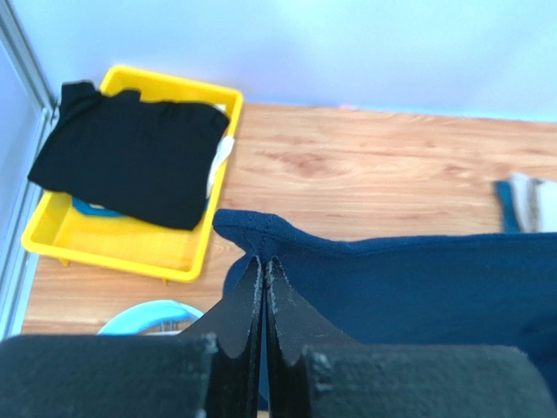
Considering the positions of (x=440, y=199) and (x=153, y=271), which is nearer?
(x=153, y=271)

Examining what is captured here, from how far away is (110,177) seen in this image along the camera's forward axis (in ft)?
1.887

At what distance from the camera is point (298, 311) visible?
91mm

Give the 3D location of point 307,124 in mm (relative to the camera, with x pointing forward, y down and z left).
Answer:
(789, -171, -58)

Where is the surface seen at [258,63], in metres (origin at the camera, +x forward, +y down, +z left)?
(0.722, -0.271, 0.037)

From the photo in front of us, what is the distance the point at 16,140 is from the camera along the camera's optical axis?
647 millimetres

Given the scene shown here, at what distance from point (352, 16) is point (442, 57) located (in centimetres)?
21.2

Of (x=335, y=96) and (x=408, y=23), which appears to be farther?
(x=335, y=96)

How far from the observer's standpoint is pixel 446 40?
2.334 ft

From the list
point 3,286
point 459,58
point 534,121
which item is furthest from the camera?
point 534,121

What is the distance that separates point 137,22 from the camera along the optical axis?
2.074 ft

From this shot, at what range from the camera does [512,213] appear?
0.740m

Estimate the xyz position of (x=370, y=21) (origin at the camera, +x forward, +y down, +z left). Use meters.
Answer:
(0.667, -0.322, -0.156)

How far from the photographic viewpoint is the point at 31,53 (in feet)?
2.141

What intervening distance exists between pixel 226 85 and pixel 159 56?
136 mm

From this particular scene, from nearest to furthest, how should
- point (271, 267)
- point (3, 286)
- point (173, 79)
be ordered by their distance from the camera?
point (271, 267), point (3, 286), point (173, 79)

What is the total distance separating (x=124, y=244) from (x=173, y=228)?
79 mm

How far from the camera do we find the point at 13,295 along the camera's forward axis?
0.550 m

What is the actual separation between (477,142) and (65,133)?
31.47 inches

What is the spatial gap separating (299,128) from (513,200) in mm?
432

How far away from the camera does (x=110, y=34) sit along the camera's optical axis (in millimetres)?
646

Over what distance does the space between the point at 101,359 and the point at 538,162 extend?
1.003 meters

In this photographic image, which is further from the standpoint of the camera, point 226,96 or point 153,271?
point 226,96
